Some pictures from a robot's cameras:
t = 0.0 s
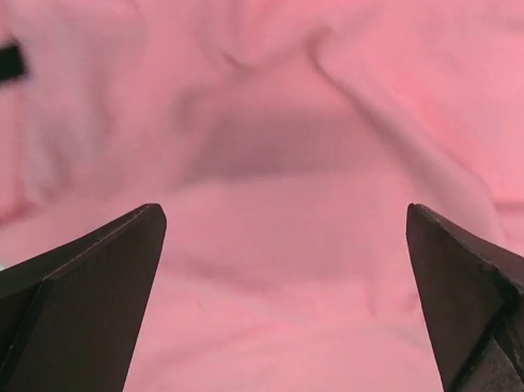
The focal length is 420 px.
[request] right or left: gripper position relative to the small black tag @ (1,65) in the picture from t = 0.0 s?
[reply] right
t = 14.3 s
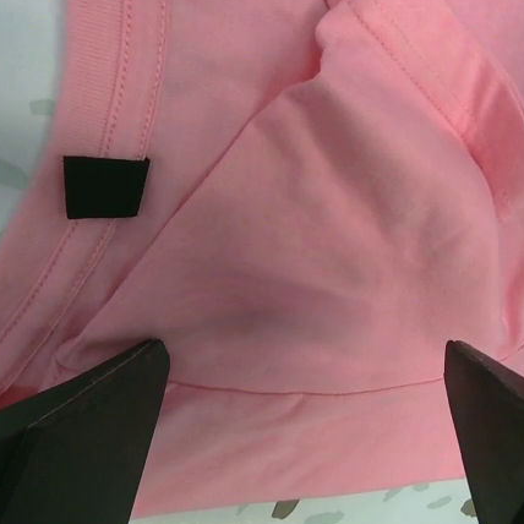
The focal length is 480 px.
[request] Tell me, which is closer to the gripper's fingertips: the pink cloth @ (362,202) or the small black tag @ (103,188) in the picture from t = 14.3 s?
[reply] pink cloth
